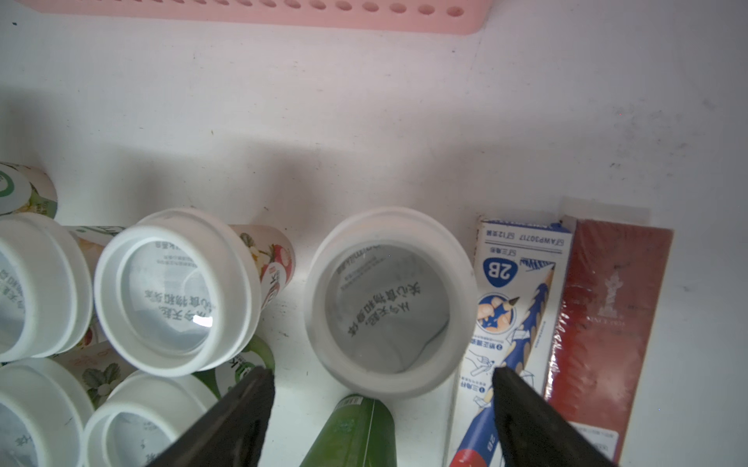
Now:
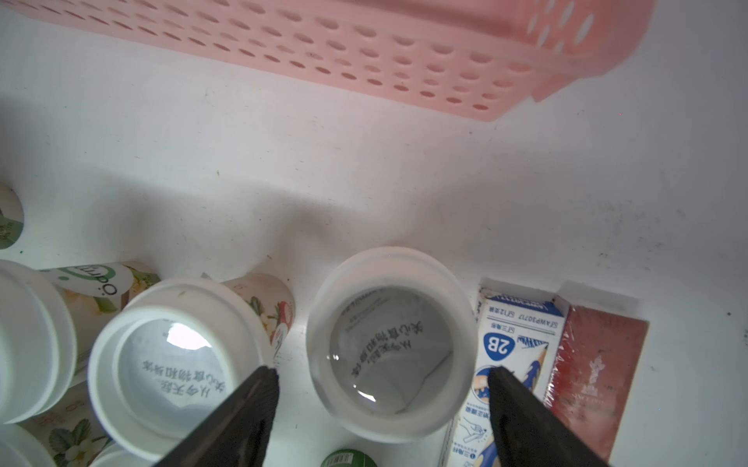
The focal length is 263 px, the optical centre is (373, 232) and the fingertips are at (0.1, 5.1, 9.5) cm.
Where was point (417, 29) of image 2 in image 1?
out of view
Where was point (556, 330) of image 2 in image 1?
[563, 248]
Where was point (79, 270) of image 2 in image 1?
[96, 227]
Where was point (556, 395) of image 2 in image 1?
[569, 320]
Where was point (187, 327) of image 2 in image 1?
[176, 249]
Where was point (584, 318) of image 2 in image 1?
[594, 232]
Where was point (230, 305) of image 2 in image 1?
[214, 228]
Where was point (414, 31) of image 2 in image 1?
out of view
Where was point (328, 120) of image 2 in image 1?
[307, 62]
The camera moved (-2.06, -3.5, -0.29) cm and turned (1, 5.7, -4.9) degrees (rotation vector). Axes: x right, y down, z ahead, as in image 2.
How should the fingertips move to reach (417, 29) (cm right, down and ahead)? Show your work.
Match in image 1: out of view, so can't triangulate
Depth by eye ≈ 8.6 cm
Right of the camera ≈ 1.4 cm
Down from the camera ≈ -6.2 cm
From the fingertips = (right, down, depth) - fingertips = (1.4, -6.2, 8.6) - (0.1, 5.1, 9.5) = (1.3, -11.3, -0.9) cm
Is that point where the fingertips would close? no
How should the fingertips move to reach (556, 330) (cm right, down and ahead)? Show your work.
Match in image 1: (563, 248)
Lens distortion: small, but non-square pixels can throw off triangulation
Depth by eye ≈ 15.5 cm
Right of the camera ≈ 10.8 cm
Down from the camera ≈ 5.4 cm
From the fingertips = (right, down, depth) - fingertips = (10.8, 5.4, 15.5) - (0.1, 5.1, 9.5) = (10.7, 0.3, 6.0) cm
Is that point where the fingertips would close? no
